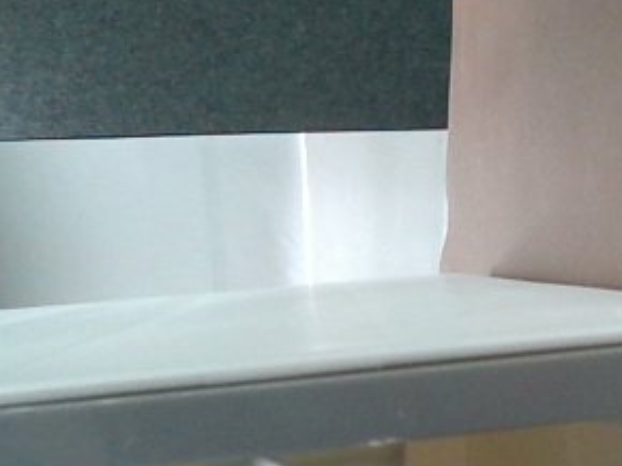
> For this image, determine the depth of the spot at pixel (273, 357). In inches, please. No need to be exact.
5 inches
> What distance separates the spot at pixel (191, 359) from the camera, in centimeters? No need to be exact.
13 centimeters
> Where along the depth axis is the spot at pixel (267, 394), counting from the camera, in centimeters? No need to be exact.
12 centimeters
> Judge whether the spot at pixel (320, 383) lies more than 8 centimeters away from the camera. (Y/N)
Y
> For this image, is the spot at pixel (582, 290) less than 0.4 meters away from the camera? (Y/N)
Y
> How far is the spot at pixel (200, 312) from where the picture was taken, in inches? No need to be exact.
10 inches
